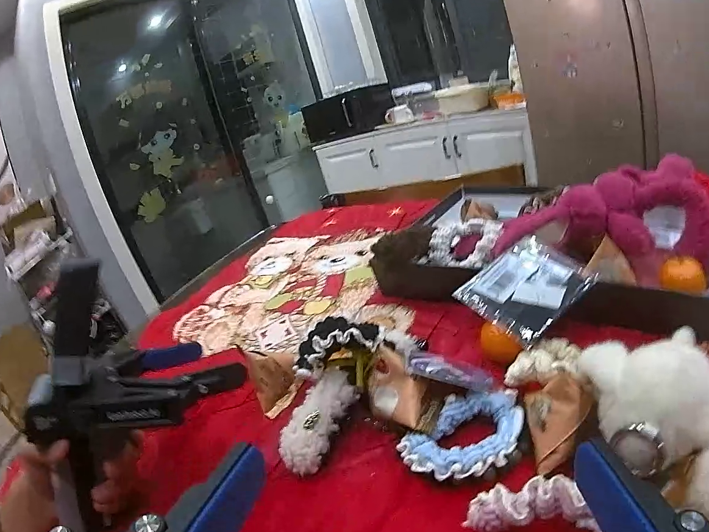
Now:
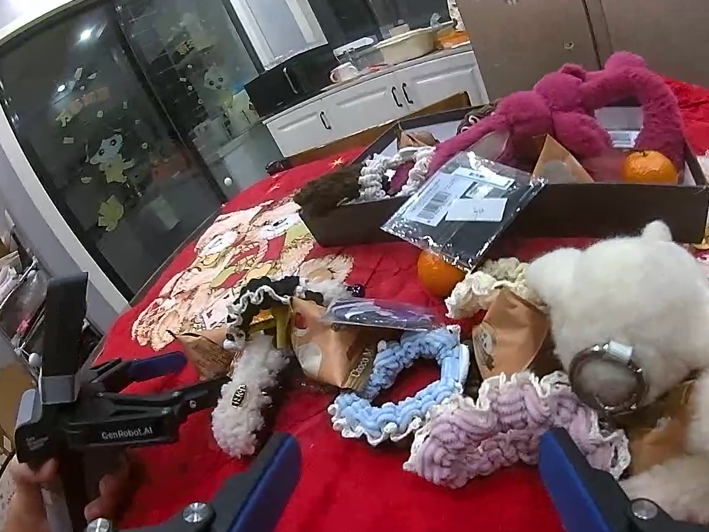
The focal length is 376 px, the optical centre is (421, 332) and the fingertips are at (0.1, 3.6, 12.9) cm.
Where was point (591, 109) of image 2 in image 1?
[641, 211]
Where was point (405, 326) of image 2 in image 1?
[472, 386]
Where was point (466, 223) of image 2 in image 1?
[529, 305]
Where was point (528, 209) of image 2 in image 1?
[581, 300]
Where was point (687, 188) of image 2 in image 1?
out of view
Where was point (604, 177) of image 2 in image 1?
[645, 276]
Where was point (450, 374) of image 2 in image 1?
[507, 430]
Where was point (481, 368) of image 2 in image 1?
[532, 429]
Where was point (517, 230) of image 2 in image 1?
[569, 315]
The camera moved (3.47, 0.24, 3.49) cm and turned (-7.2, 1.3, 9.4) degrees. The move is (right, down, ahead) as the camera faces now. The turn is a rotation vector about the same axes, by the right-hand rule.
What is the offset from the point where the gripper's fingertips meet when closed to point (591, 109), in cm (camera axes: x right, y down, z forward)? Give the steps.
In image 1: (641, 211)
Lens distortion: too large to triangulate
Estimated depth ≈ 23.3 cm
Right of the camera ≈ 13.3 cm
Down from the camera ≈ -17.4 cm
Offset = (right, down, depth) - fingertips = (13.3, -17.4, 23.3) - (0.1, 3.6, 12.9) = (13.2, -21.0, 10.4) cm
Would closing now pinch that exact spot? no
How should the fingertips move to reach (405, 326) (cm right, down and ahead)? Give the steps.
In image 1: (472, 386)
Lens distortion: small
Corrected for the turn = (472, 386) rotated by (7.2, -1.3, -9.4) degrees = (467, 330)
Shift in x = 467 - 405 = 62 px
Pixels from centre = 467 - 421 = 46 px
Depth = (focal length × move right - pixels from centre × move ahead) / shift = (376 × 3.47 - 46 × 3.49) / 62 = (1304.72 - 160.54) / 62 = 1144.18 / 62 = 18.5 cm
Right of the camera = (x - centre x) × depth / focal length = (405 - 421) × 18.5 / 376 = -0.8 cm
Down from the camera = (y - centre y) × depth / focal length = (326 - 332) × 18.5 / 376 = -0.3 cm
Offset = (right, down, depth) - fingertips = (-0.8, -0.3, 18.5) - (0.1, 3.6, 12.9) = (-0.9, -3.9, 5.6) cm
Would closing now pinch that exact spot? no
